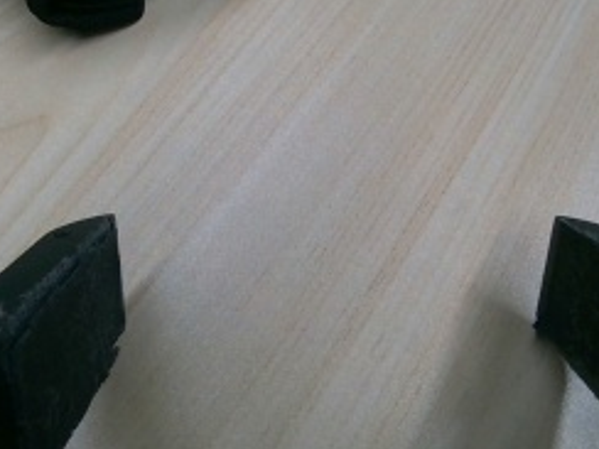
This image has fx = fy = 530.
Is point <325, 6> more in the foreground than point <278, 442>? (Y/N)

N

Is point <499, 18> more in the foreground than point <590, 423>? (Y/N)

N

Is point <526, 359> more in the foreground than point <283, 114>? (Y/N)

Y

